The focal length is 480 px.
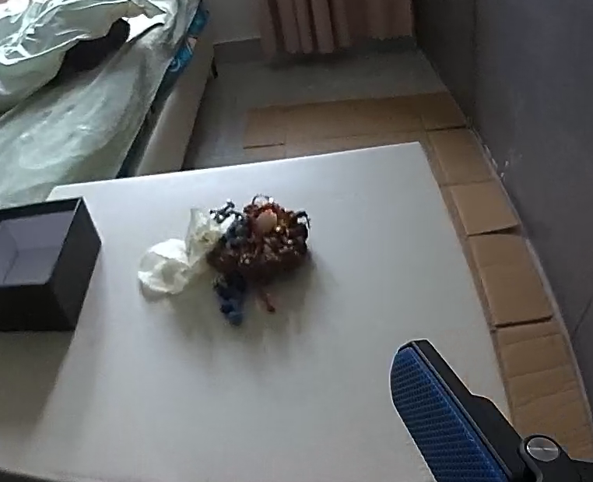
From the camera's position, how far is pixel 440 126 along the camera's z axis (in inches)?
52.47

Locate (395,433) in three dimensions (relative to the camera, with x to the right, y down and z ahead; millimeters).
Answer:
(65, 116, 274)

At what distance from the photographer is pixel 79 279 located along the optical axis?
1.257ft

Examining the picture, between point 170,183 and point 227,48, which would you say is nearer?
point 170,183

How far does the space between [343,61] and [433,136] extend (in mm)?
639

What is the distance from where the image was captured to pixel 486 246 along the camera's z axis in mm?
968

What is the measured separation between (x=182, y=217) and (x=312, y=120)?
1054mm

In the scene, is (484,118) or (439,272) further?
(484,118)

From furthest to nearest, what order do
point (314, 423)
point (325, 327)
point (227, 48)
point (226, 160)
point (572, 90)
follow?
point (227, 48)
point (226, 160)
point (572, 90)
point (325, 327)
point (314, 423)

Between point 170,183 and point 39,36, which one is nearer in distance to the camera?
point 170,183

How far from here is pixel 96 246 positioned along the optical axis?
1.394ft

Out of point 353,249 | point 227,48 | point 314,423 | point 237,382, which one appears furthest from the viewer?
point 227,48

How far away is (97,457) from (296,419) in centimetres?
13.1

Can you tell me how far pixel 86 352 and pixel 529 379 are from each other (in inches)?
27.75

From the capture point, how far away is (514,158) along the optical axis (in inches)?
39.89

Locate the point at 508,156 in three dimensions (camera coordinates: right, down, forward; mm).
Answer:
(511, -187, 1050)

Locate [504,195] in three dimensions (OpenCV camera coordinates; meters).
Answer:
(0.507, -0.100, 1.078)

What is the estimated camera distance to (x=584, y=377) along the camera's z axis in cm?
70.1

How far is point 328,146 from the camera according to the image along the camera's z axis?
132.5 cm

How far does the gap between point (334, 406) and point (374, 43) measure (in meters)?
1.807

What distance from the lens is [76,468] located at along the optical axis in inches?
10.44

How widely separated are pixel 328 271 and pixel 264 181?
5.72 inches

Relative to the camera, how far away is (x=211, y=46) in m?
1.681
